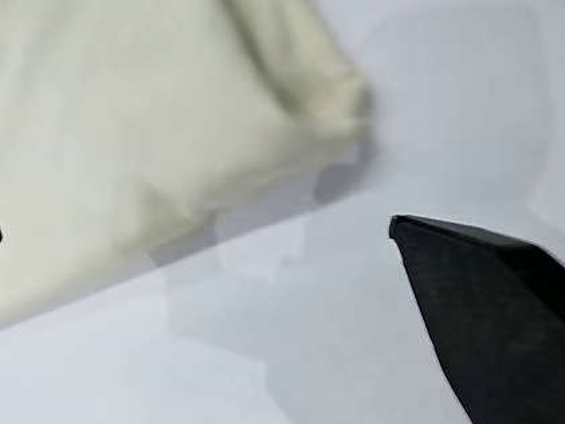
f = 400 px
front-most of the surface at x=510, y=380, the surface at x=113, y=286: the surface at x=510, y=380
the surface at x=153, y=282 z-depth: 6.4 inches
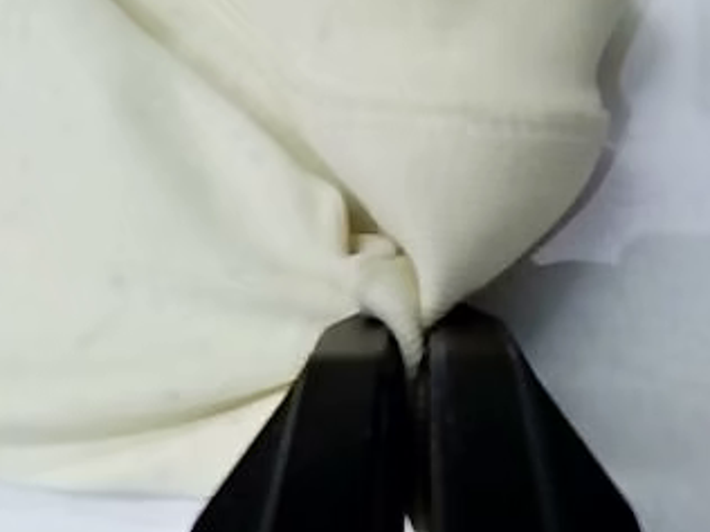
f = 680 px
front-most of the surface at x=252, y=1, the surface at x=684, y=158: the surface at x=684, y=158
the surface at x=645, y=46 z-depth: 4.0 inches
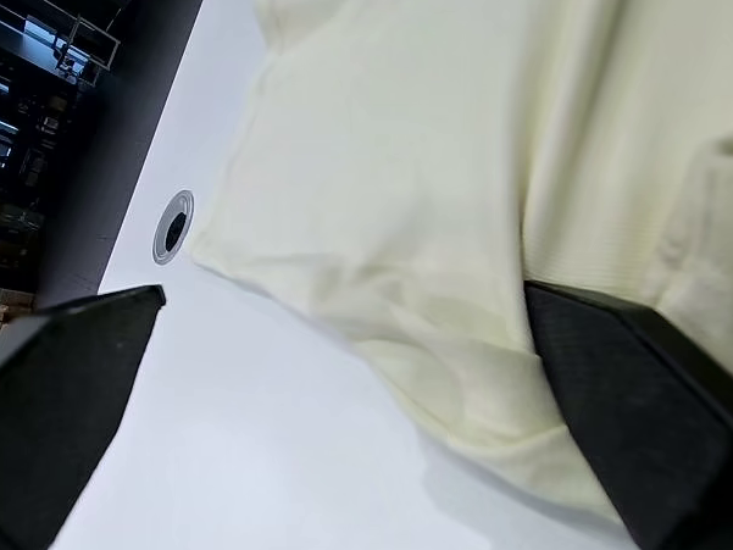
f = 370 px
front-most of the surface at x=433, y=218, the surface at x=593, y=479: the surface at x=593, y=479
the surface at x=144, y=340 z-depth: 3.5 inches
